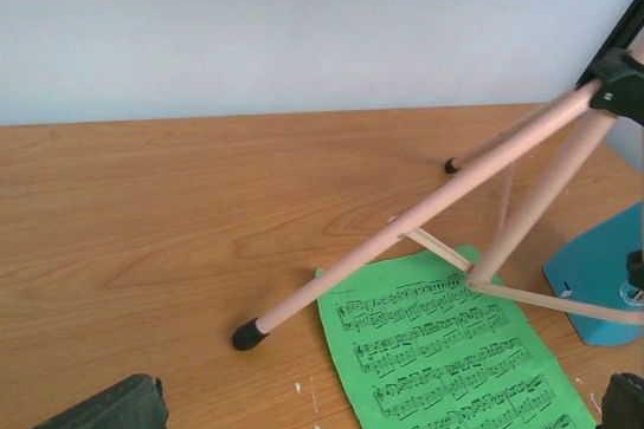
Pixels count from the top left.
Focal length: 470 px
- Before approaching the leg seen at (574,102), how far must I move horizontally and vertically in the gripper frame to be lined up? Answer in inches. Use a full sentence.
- The alignment correction needed for the leg seen at (574,102) in the tool frame is 4.7 inches to the right and 1.1 inches up.
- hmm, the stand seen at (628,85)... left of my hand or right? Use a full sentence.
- To center on the stand seen at (628,85), the arm must translate right.
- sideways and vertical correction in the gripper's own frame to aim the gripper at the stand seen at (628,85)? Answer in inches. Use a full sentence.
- The alignment correction needed for the stand seen at (628,85) in the end effector's frame is 5.8 inches to the right and 1.5 inches up.
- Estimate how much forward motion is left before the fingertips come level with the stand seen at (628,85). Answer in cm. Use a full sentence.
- Measured along the approach axis, the fingertips are short of the stand seen at (628,85) by 21.7 centimetres.
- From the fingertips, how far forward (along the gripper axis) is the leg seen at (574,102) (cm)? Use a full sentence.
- Moving straight along its axis, the tool tip reaches the level of the leg seen at (574,102) after 21.9 centimetres.
